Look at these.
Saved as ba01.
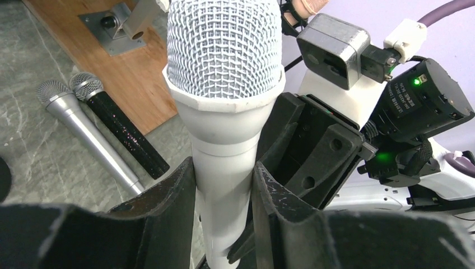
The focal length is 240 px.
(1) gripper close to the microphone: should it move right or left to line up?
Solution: left
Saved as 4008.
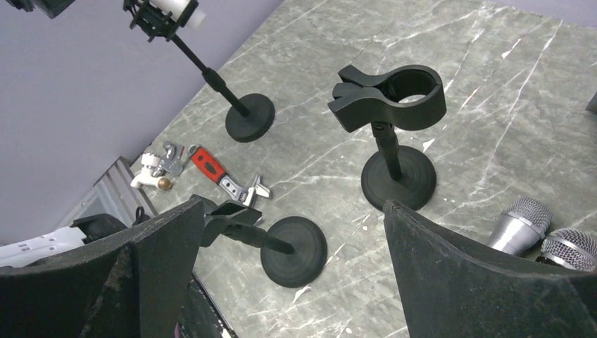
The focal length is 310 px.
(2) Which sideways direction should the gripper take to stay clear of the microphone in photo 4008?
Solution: left
